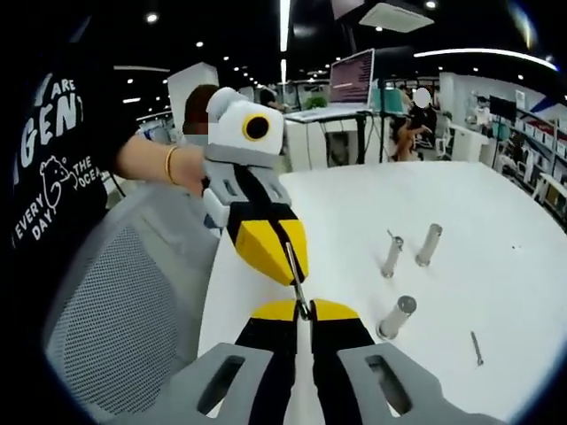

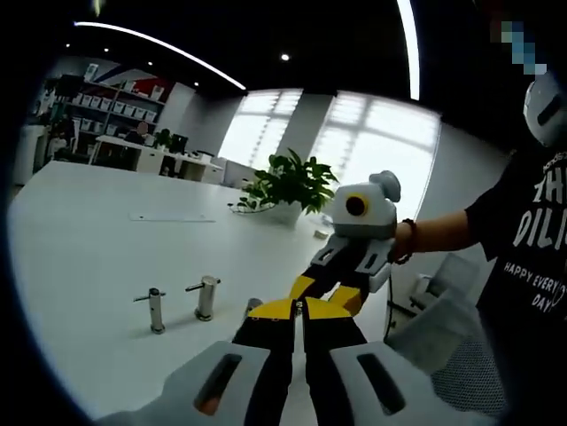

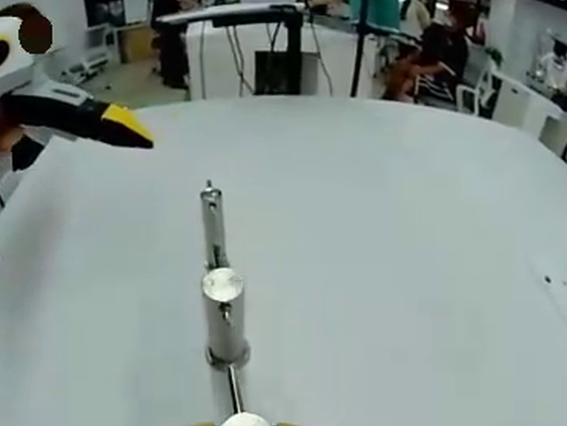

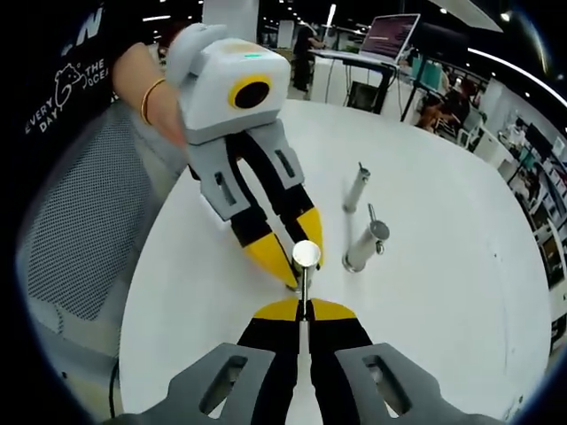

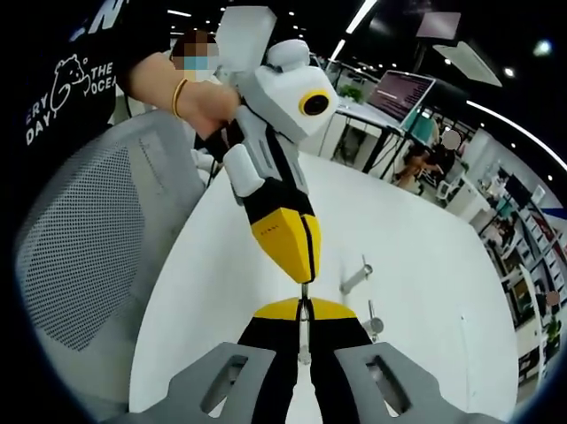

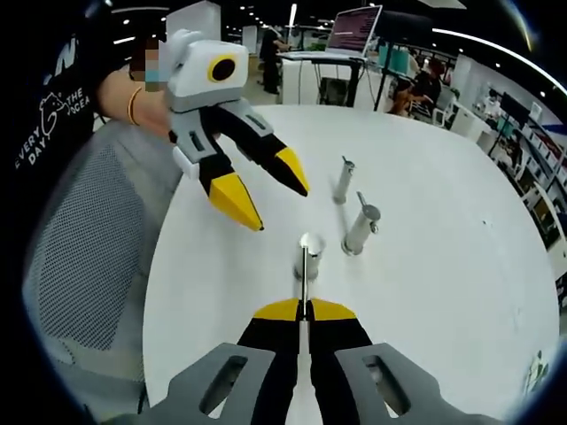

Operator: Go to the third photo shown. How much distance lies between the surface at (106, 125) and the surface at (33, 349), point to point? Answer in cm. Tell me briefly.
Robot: About 17 cm, straight-line.
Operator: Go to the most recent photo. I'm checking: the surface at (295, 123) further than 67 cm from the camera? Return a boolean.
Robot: False
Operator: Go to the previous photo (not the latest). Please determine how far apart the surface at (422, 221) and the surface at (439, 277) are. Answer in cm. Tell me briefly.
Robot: It's about 21 cm.
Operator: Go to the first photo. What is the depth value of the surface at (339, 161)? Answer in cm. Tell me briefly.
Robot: It's about 248 cm away.
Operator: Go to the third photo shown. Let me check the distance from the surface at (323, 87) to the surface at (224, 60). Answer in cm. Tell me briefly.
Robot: About 64 cm apart.
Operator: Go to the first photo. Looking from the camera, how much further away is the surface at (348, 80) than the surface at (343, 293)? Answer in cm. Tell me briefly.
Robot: 37 cm.
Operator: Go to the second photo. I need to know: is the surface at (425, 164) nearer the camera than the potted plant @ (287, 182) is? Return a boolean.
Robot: False
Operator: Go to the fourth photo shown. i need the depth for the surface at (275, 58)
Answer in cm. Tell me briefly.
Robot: 8 cm from the camera.
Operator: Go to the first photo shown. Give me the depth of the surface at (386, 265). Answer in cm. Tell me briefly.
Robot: The depth is 22 cm.
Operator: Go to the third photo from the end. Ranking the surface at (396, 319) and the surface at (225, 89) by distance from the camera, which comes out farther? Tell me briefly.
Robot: Looks like the surface at (396, 319).
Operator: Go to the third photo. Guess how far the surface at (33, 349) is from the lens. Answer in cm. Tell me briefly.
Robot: I'd say 16 cm.
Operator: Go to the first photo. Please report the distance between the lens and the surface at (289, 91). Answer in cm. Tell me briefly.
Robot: Its depth is about 426 cm.
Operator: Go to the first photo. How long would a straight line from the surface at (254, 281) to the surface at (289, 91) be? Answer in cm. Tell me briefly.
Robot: Approximately 529 cm.
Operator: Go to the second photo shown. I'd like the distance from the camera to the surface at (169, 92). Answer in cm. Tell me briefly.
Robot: Roughly 351 cm from the viewpoint.
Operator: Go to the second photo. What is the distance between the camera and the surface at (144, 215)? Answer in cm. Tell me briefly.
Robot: Approximately 38 cm.
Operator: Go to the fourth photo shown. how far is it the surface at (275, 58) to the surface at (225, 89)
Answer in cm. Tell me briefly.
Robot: Straight line: 3 cm.
